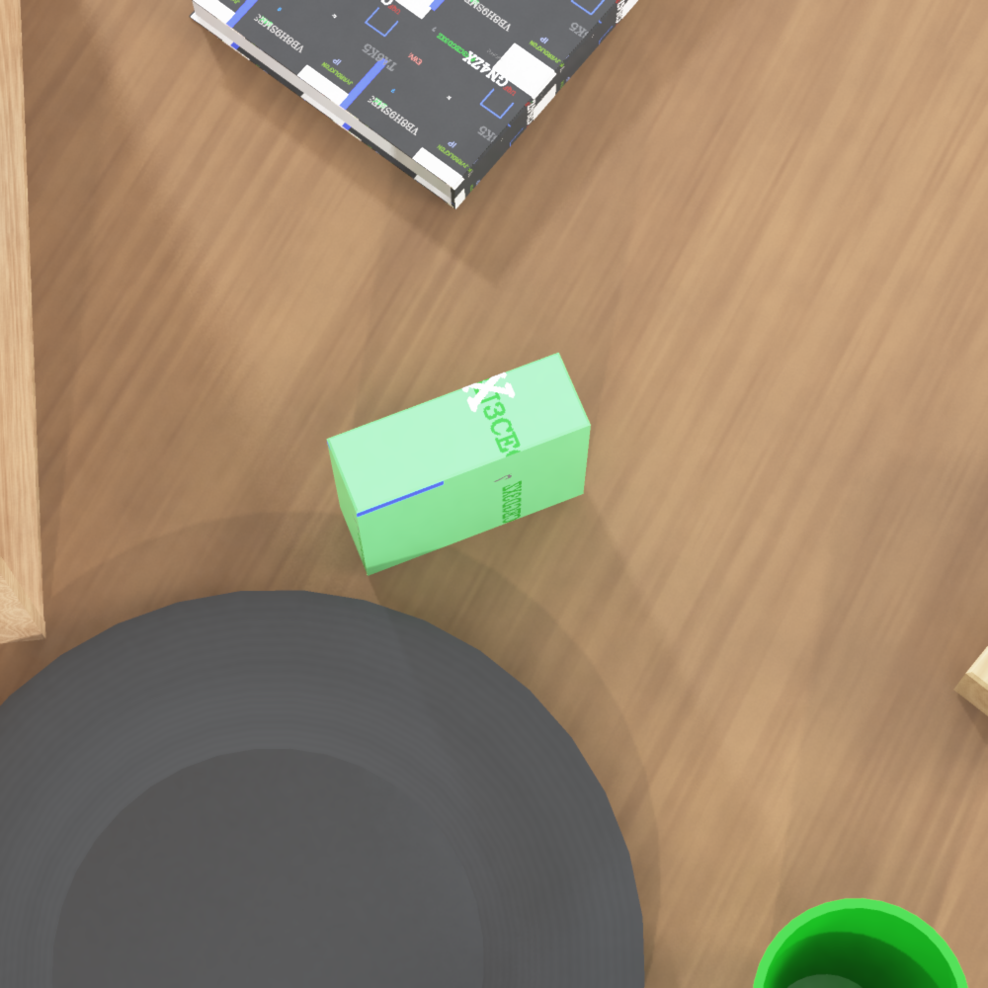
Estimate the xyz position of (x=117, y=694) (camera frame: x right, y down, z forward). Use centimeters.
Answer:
(-13.2, 7.0, 83.8)

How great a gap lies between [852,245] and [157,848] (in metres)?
0.341

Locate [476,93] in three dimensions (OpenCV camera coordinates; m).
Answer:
(-0.007, -0.151, 0.907)

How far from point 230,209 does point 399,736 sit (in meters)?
0.217

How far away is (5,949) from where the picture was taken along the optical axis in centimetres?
81.5

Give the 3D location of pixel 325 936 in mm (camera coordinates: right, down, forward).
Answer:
(-58, 151, 821)

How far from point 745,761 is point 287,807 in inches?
6.36

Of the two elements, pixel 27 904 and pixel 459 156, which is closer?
pixel 27 904

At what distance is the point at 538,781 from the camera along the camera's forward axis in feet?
2.715

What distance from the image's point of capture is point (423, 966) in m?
0.817

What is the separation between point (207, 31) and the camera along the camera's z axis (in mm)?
936

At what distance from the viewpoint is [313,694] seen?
0.841m

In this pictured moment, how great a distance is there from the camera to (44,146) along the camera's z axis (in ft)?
3.019

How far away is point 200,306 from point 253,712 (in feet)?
0.524

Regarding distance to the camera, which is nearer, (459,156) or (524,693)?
(524,693)

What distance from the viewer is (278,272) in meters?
0.903

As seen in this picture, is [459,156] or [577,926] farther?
[459,156]

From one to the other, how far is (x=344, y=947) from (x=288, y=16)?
1.157 ft

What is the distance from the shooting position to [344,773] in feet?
2.751

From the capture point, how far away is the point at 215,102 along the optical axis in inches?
36.46

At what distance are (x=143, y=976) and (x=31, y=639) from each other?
128 mm
